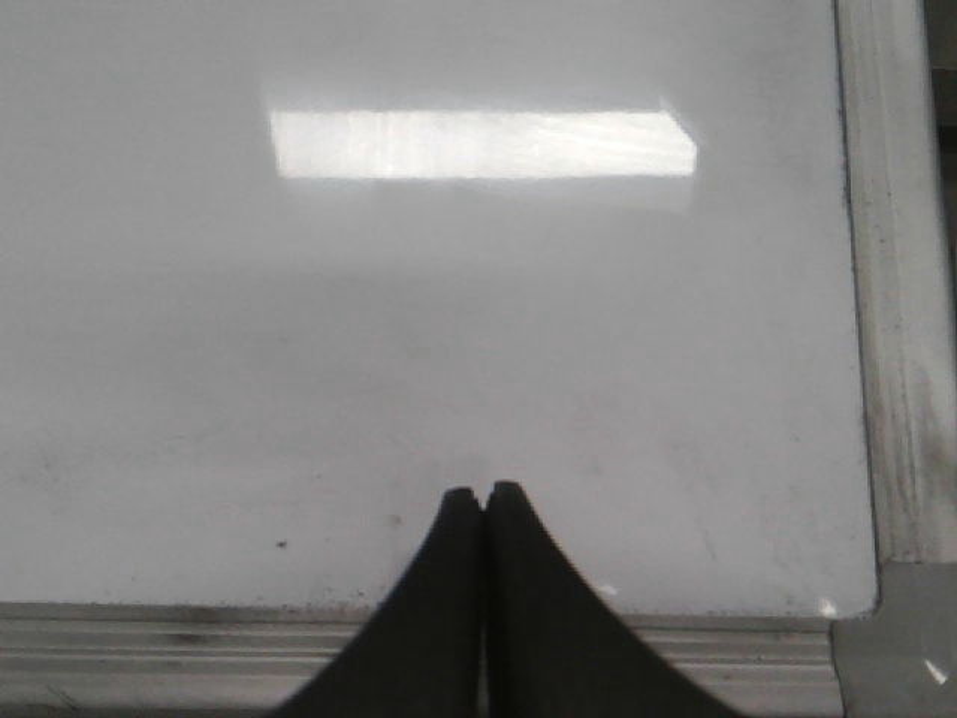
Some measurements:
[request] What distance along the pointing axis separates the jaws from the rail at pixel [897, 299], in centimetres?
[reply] 5.2 centimetres.
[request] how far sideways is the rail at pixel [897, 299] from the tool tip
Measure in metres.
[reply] 0.089 metres to the right.
